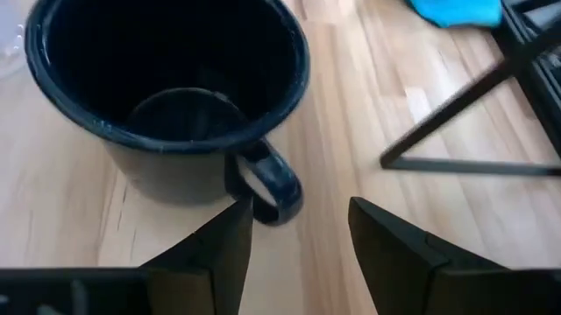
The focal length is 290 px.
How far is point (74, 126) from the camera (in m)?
0.172
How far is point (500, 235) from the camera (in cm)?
21.5
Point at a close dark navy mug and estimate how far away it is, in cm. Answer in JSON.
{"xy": [176, 74], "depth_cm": 18.6}
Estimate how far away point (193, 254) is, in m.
0.063
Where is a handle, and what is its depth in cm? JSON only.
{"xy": [269, 167], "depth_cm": 11.6}
